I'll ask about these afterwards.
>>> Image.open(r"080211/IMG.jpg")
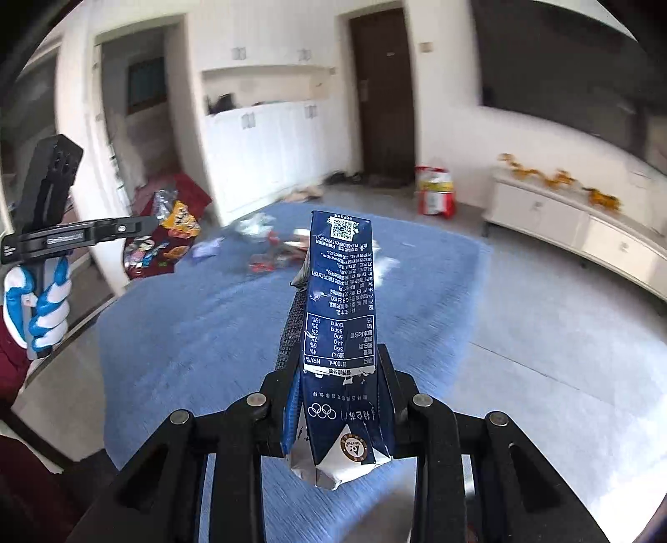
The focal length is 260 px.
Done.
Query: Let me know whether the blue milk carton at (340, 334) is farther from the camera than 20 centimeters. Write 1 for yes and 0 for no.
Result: 0
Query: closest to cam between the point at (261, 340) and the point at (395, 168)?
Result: The point at (261, 340)
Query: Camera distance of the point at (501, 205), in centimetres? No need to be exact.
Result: Roughly 122 centimeters
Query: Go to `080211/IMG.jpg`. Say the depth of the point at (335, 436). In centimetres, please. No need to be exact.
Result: Roughly 8 centimeters
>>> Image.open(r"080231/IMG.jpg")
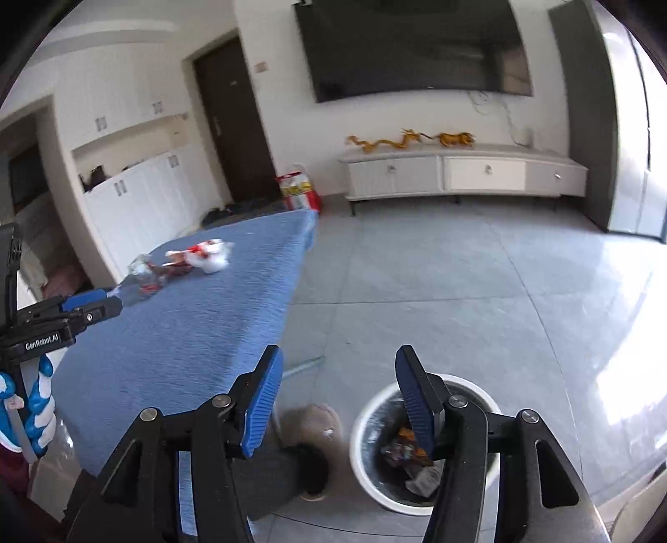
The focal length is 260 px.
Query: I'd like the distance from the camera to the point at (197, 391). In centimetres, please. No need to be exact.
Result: Roughly 23 centimeters
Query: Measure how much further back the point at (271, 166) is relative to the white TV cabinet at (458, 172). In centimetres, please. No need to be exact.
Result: Roughly 112 centimeters
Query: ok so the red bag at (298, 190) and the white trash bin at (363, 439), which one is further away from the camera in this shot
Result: The red bag
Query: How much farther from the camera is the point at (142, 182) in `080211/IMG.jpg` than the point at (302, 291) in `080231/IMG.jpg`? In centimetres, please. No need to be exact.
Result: 125 centimeters
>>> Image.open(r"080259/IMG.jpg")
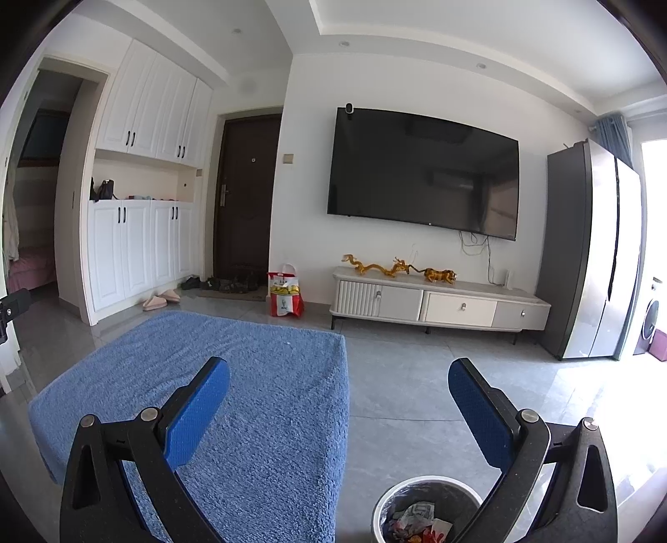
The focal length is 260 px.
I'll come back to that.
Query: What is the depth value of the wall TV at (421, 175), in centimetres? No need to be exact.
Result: Roughly 174 centimeters
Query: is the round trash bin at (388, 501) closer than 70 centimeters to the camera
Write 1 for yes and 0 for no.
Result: 1
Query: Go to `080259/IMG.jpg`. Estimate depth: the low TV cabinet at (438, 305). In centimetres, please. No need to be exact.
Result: Roughly 171 centimeters
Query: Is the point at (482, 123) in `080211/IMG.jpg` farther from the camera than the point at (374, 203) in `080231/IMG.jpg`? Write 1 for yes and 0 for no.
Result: 0
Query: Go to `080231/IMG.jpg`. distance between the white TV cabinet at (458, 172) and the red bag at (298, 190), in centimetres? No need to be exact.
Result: Roughly 108 centimeters
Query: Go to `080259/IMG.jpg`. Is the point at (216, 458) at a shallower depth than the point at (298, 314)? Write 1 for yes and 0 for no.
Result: 1
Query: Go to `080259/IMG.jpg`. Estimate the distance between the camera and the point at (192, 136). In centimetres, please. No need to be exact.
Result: Roughly 213 centimeters
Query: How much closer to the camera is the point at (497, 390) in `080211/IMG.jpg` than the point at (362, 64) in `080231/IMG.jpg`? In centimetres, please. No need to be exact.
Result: 58 centimeters
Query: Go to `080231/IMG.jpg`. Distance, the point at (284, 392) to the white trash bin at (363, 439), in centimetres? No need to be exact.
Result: Roughly 42 centimeters
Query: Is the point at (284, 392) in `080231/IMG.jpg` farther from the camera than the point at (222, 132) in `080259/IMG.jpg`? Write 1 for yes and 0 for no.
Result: 0
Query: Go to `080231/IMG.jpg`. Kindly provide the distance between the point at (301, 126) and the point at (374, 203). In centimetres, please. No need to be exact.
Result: Roughly 81 centimeters
